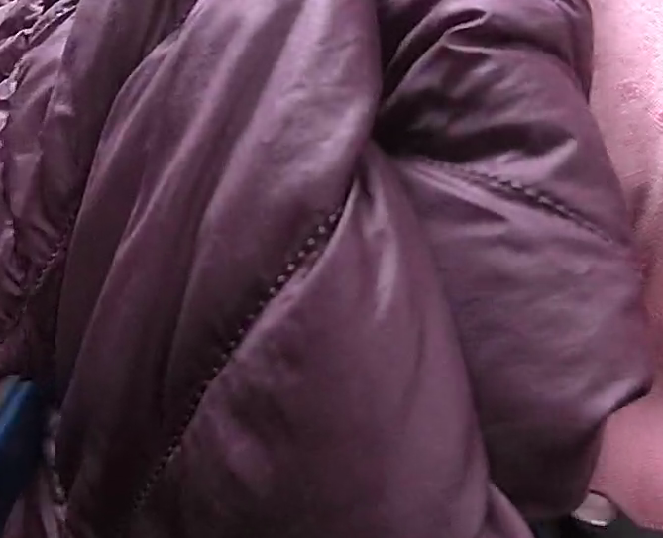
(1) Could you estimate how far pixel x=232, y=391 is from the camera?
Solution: 8.1 cm
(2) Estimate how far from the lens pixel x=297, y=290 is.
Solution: 8.0 cm
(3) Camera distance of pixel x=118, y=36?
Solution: 10.2 cm
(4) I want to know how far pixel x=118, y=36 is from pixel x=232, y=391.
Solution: 6.9 cm
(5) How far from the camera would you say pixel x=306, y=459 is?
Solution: 7.8 cm
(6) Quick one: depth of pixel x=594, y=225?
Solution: 8.7 cm
